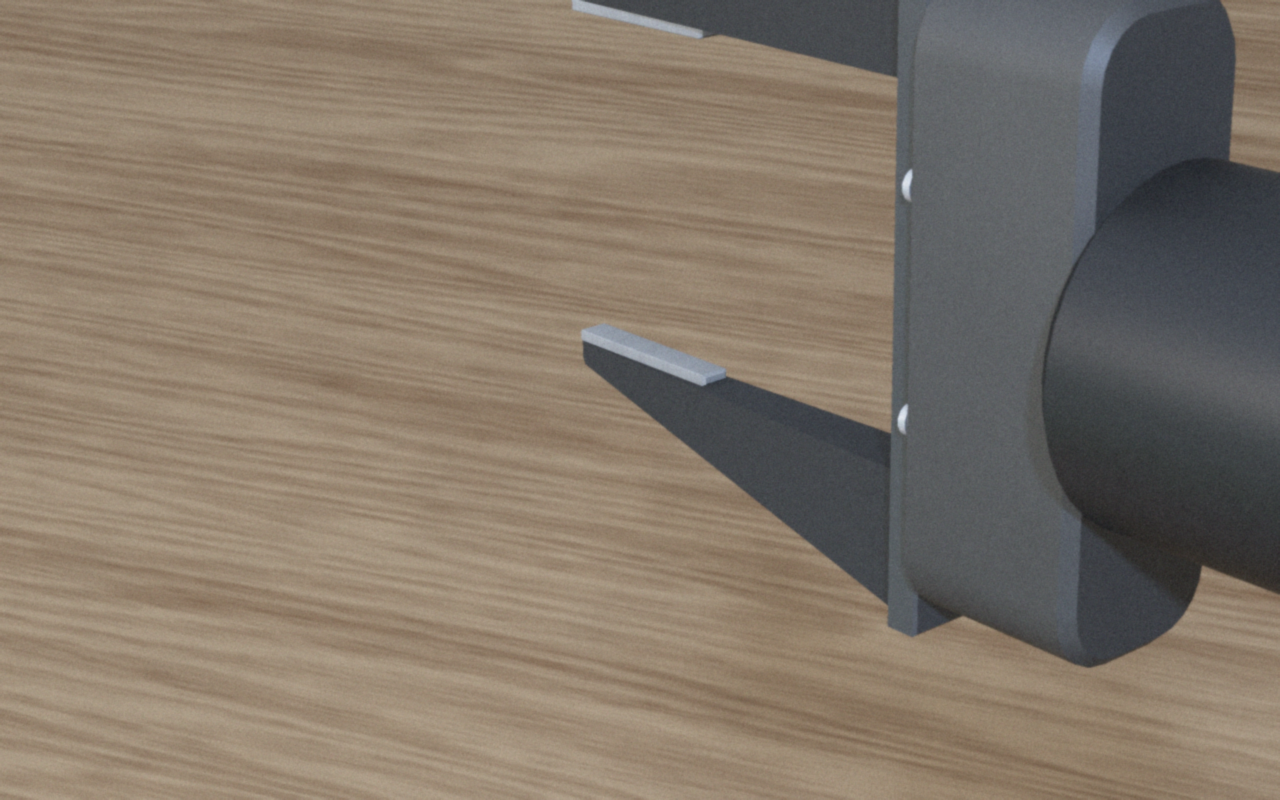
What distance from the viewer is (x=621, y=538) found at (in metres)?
1.638

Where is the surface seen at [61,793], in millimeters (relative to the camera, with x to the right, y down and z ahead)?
(-359, 244, 1537)

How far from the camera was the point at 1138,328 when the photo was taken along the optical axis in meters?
0.298

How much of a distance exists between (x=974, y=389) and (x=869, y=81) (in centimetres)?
165.2

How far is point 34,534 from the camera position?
1703 millimetres

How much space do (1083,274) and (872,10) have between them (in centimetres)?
5.9

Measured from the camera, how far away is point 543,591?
5.288ft

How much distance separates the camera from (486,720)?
1.540 m

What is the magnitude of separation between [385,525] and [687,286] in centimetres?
30.0

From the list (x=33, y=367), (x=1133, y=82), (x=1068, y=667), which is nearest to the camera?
(x=1133, y=82)

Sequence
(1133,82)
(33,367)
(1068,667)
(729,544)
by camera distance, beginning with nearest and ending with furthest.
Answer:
(1133,82) → (1068,667) → (729,544) → (33,367)

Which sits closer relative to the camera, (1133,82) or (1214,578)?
(1133,82)

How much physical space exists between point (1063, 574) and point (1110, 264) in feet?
0.154

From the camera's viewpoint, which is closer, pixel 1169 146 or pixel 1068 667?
pixel 1169 146

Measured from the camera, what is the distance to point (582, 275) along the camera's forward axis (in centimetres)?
183.2

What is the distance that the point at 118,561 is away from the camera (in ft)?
5.497

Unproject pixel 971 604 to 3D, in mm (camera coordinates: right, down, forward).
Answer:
(46, 28, 344)

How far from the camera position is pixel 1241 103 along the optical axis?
1.887 meters

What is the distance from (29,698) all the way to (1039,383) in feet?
4.471

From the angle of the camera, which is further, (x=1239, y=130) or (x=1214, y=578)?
(x=1239, y=130)

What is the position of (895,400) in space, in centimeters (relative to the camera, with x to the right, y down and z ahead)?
(3.6, 0.0, 35.2)

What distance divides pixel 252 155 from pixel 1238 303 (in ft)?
5.727

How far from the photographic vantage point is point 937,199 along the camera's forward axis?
32.9 cm
